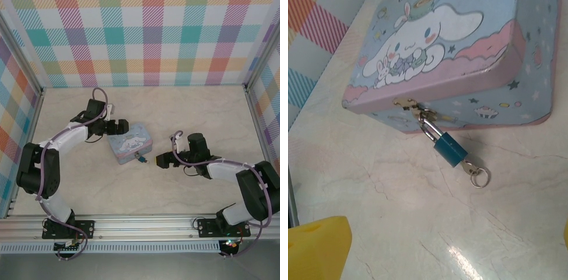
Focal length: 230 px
Q1. Is the clasp at (406, 104) inside 30 cm of the manipulator's finger tips? Answer yes or no.
A1. yes

